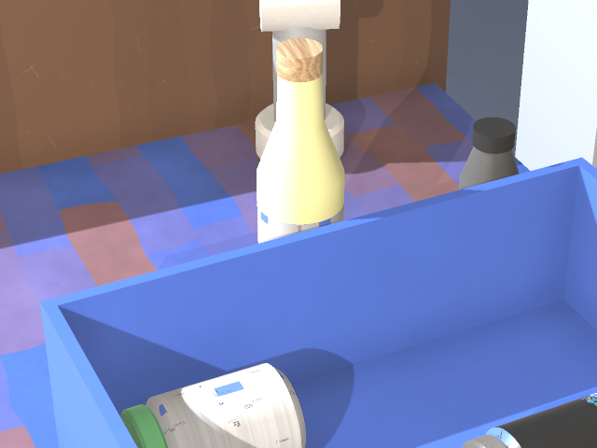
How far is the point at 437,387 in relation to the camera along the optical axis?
100.5 centimetres

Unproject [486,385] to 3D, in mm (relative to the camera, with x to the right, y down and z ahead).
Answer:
(130, 112, 1006)

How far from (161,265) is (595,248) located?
0.335 meters

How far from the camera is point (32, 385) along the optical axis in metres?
1.015

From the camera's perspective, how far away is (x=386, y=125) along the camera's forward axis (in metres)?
1.322

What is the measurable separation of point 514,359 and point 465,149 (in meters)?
0.301

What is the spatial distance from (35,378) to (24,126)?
0.296 m

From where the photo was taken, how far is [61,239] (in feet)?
3.835

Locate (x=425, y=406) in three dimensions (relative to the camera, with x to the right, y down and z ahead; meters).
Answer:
(0.087, 0.124, 0.988)

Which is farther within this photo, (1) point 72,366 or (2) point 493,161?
(2) point 493,161

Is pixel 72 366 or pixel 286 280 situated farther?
pixel 286 280

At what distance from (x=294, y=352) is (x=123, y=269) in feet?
0.648

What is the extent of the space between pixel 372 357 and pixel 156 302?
0.610ft

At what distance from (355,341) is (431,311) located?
0.061 metres

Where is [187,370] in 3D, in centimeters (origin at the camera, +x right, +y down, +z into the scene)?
(-7.3, 9.7, 96.3)

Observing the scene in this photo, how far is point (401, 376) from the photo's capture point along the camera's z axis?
3.331 ft

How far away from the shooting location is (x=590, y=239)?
1.037 meters

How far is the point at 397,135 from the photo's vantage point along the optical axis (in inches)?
51.41

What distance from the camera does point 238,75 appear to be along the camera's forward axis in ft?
4.263

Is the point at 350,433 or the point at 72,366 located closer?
the point at 72,366

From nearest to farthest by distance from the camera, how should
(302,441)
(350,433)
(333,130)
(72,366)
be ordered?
(72,366)
(302,441)
(350,433)
(333,130)

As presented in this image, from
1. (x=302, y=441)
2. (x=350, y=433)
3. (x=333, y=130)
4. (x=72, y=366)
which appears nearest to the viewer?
(x=72, y=366)

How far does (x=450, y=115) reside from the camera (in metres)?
1.337
